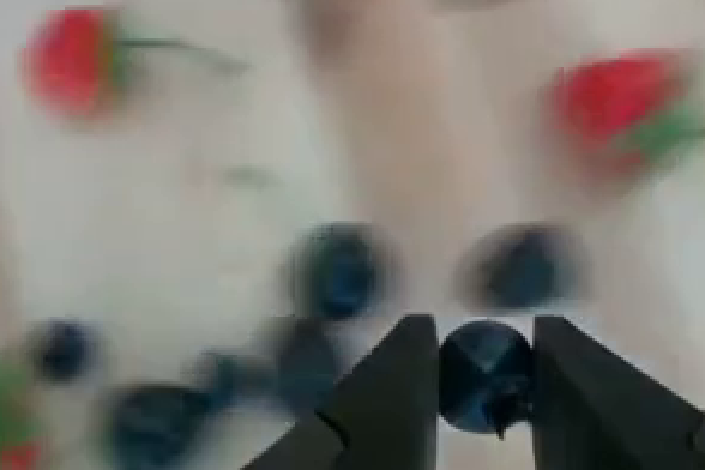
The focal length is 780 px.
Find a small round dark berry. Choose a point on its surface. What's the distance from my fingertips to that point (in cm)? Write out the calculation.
Where the fingertips would meet: at (487, 348), depth ≈ 10.9 cm
Small round dark berry: at (485, 375), depth ≈ 10.4 cm
Forward = object depth - fingertip depth = 10.4 - 10.9 = -0.5 cm
Right of the fingertips ≈ -0.1 cm
Down from the fingertips ≈ 0.3 cm
Straight-line distance = sqrt(forward^2 + right^2 + down^2) = sqrt((-0.5)^2 + (-0.1)^2 + 0.3^2) = 0.6 cm
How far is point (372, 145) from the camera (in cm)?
21.8
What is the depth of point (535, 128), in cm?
22.6
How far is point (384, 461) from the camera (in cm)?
6.5
